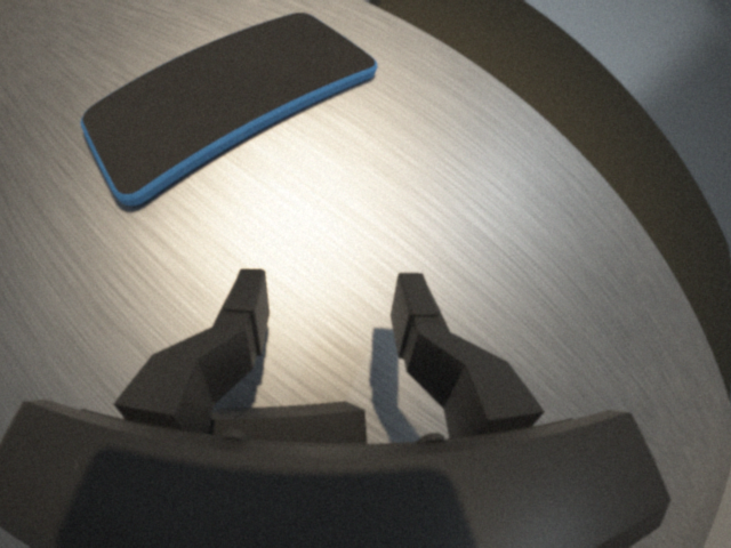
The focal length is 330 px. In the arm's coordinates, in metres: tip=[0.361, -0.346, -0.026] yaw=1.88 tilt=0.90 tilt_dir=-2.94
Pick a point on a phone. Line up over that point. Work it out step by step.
Phone: at (216, 99)
Spot straight below the gripper: (323, 305)
Offset right in the image ≈ -0.056 m
Offset up in the image ≈ 0.095 m
Image right, in the arm's axes = (cos(yaw), sin(yaw)) = (cos(1.88), sin(1.88)) = (-0.304, 0.953)
Image up, in the arm's axes = (-sin(yaw), cos(yaw)) = (-0.953, -0.304)
Move = offset right × image right + offset up × image up = -0.056 × (-0.304, 0.953) + 0.095 × (-0.953, -0.304) = (-0.074, -0.082) m
Target = tip + move = (0.361, -0.346) + (-0.074, -0.082) = (0.287, -0.428) m
Length of the move = √((-0.074)² + (-0.082)²) = 0.110 m
Lined up before moving (within 0.02 m)? 0.110 ≥ 0.02, so no
